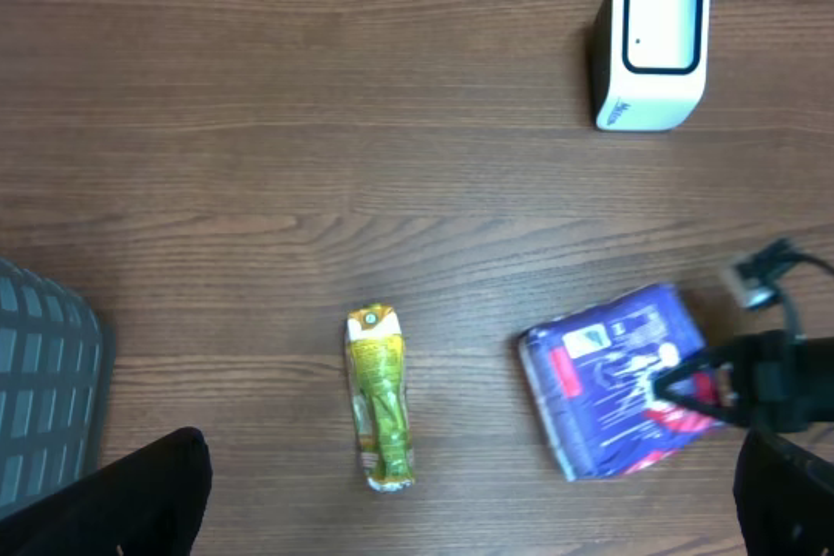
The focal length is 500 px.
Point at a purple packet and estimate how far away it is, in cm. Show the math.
Position in the image: (596, 354)
Endpoints: (596, 306), (651, 463)
Apparent size = sqrt((651 - 596)^2 + (463 - 306)^2) = 166 px
Real size ≈ 12.7 cm
Distance = focal length * real size / apparent size = 500 * 12.7 / 166 = 38.3 cm
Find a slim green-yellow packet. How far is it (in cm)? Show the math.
Position in the image: (374, 339)
Endpoints: (371, 306), (387, 489)
Apparent size = sqrt((387 - 371)^2 + (489 - 306)^2) = 184 px
Real size ≈ 13.5 cm
Distance = focal length * real size / apparent size = 500 * 13.5 / 184 = 36.7 cm
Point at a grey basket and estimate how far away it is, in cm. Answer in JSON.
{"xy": [40, 345], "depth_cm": 31.2}
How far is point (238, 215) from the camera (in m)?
0.442
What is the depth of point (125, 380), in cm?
40.7
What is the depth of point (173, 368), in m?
0.413
